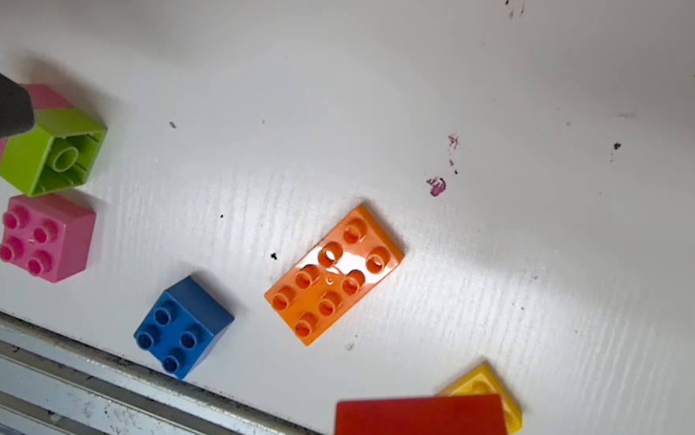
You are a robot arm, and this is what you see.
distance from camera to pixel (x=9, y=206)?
28 cm, roughly.
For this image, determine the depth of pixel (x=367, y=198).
It's about 25 cm away.
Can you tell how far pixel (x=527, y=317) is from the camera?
Roughly 24 cm.
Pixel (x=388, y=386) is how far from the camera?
Depth: 27 cm.
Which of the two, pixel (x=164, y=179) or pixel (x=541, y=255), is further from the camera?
The farther one is pixel (x=164, y=179).
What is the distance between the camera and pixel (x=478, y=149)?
23 cm or so.
